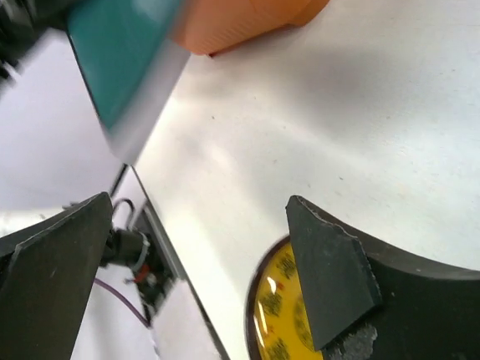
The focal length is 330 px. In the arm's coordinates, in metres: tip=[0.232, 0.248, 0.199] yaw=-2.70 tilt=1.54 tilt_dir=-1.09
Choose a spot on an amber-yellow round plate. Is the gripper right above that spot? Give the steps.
Amber-yellow round plate: pixel (278, 334)
Going straight down, the gripper lands at: (396, 280)
Gap right in the image ≈ -0.119 m
Gap up in the image ≈ -0.021 m
Image right, in the arm's axes = (cos(yaw), sin(yaw)) = (cos(-2.70), sin(-2.70)) = (-0.904, -0.427)
Image up, in the arm's axes = (-sin(yaw), cos(yaw)) = (0.427, -0.904)
Move = gap right * image right + gap up * image up = -0.119 * (-0.904, -0.427) + (-0.021) * (0.427, -0.904) = (0.099, 0.070) m
New position = tip + move = (0.232, 0.248) + (0.099, 0.070) = (0.331, 0.318) m
Length of the move = sqrt(0.099^2 + 0.070^2) = 0.121 m
Lined up (within 0.02 m)? 0.121 >= 0.02, so no
